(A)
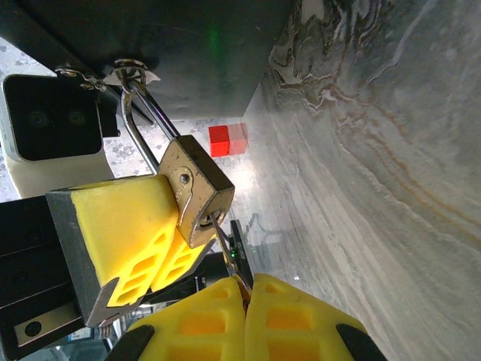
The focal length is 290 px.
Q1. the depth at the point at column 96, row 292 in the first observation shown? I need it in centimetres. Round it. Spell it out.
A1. Ten centimetres.

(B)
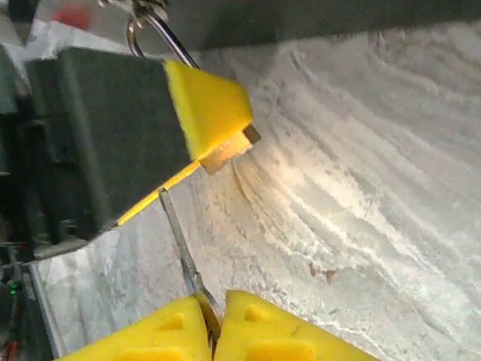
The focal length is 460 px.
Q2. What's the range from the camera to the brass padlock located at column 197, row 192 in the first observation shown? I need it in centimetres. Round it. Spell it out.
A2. Nine centimetres.

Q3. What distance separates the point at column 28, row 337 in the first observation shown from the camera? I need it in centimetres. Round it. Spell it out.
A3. Thirteen centimetres.

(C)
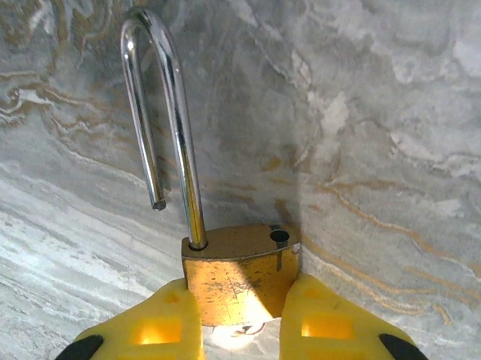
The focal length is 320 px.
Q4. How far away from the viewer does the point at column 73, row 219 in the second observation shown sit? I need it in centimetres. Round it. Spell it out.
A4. Fourteen centimetres.

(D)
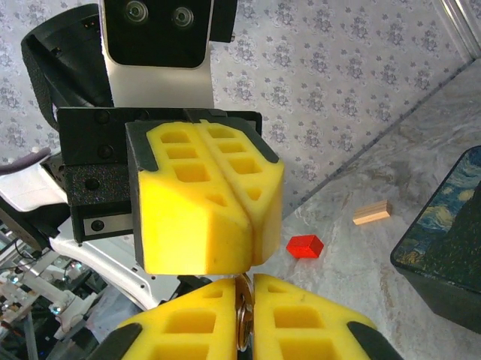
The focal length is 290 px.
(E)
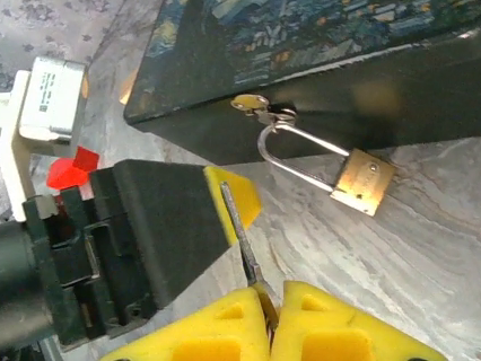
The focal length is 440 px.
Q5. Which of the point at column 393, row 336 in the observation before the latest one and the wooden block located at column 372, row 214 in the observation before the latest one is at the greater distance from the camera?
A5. The wooden block located at column 372, row 214 in the observation before the latest one.

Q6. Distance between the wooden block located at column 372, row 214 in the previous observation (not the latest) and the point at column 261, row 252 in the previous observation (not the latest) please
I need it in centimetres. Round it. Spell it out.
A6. Forty-five centimetres.

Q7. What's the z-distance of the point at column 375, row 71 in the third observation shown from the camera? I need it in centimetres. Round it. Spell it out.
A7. Seven centimetres.

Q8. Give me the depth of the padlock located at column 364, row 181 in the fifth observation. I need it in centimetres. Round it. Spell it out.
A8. Twenty-three centimetres.

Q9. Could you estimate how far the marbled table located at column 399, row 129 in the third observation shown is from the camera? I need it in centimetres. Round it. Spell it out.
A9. Seven centimetres.

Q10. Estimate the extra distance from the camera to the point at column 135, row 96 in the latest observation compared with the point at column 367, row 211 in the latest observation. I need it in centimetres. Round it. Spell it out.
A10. Seven centimetres.

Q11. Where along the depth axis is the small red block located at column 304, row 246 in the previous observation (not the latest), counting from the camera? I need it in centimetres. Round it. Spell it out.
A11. Fifty-two centimetres.

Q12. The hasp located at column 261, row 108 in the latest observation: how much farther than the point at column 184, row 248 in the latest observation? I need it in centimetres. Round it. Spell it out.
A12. Five centimetres.

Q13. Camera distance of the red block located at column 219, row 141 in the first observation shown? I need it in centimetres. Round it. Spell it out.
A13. Forty-six centimetres.

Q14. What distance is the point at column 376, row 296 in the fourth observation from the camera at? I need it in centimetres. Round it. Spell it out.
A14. Thirty-eight centimetres.

